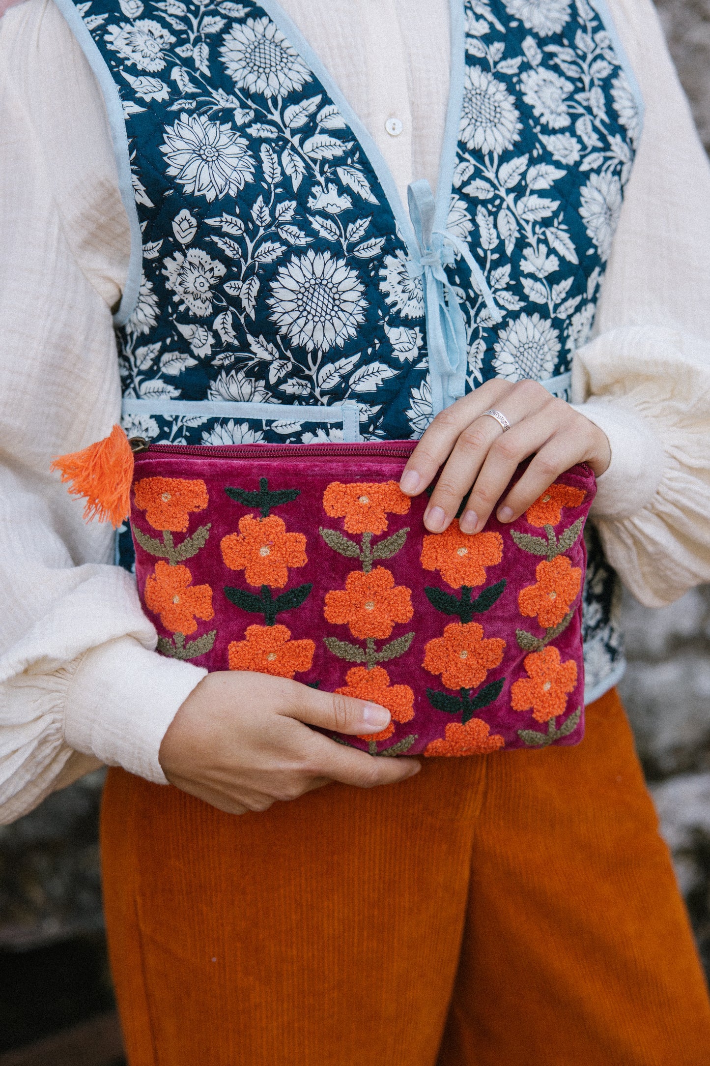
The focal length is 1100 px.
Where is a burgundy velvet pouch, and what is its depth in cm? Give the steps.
Location: (367, 588)
Endpoints: (131, 509), (581, 662)
Apparent span = sqrt((581 - 131)**2 + (662 - 509)**2) = 475 px
Actual span ~ 26.5 cm
Depth = focal length * actual span / apparent span = 1100 * 26.5 / 475 = 61.4 cm
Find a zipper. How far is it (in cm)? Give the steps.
Location: (278, 450)
Endpoints: (131, 448), (414, 448)
Apparent span = 414 - 131 = 283 px
Actual span ~ 15.5 cm
Depth = focal length * actual span / apparent span = 1100 * 15.5 / 283 = 60.2 cm
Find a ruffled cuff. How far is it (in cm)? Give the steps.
Location: (126, 705)
Endpoints: (99, 758), (152, 651)
Apparent span = sqrt((152 - 99)**2 + (758 - 651)**2) = 119 px
Actual span ~ 6.6 cm
Depth = focal length * actual span / apparent span = 1100 * 6.6 / 119 = 61.0 cm
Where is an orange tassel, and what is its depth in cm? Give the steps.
Location: (101, 477)
Endpoints: (96, 442), (114, 528)
Apparent span = sqrt((114 - 96)**2 + (528 - 442)**2) = 88 px
Actual span ~ 4.7 cm
Depth = focal length * actual span / apparent span = 1100 * 4.7 / 88 = 58.8 cm
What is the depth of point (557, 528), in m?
0.615
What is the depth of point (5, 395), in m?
0.614
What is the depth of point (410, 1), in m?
0.653
